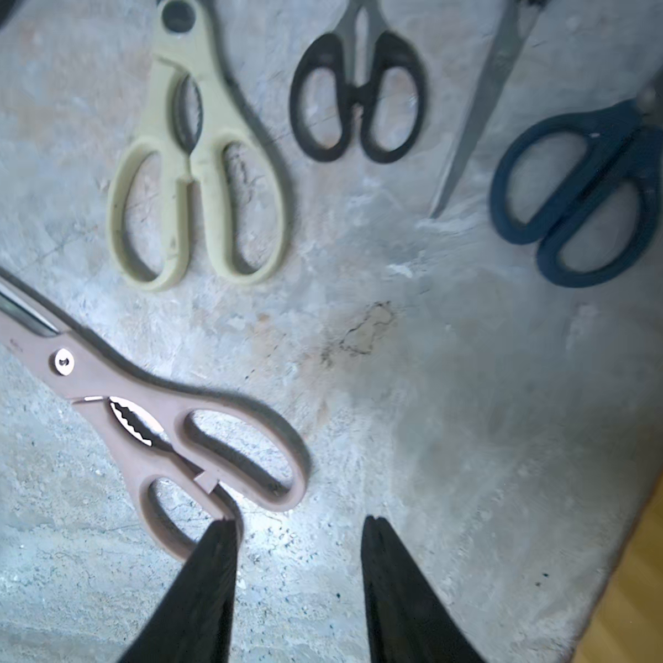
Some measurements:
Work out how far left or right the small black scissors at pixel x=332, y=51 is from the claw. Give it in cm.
right 1.6 cm
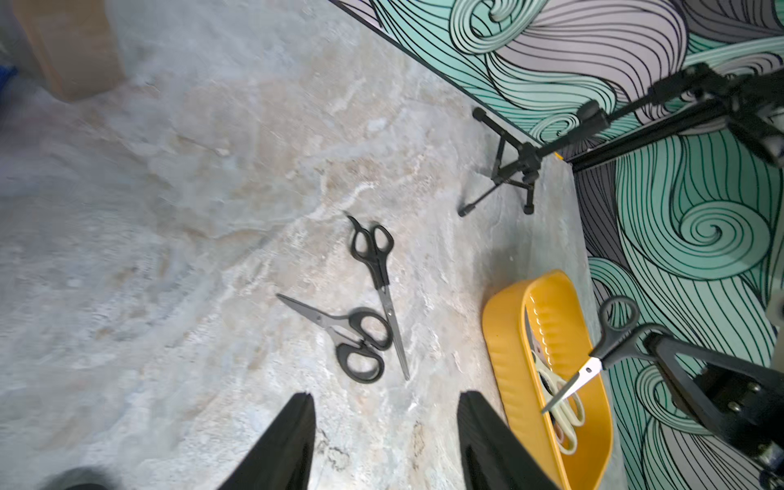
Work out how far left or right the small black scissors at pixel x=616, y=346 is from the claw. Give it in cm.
right 23.1 cm
